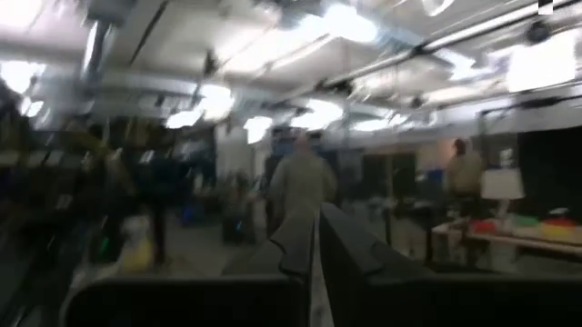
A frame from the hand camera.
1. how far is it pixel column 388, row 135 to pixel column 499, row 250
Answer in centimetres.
about 181.0 cm
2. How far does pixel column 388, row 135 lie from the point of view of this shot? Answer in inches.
about 142.8 in
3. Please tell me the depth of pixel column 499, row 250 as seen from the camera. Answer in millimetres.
about 2146 mm
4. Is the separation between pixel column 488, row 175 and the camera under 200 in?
yes
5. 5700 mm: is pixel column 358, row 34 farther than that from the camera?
no
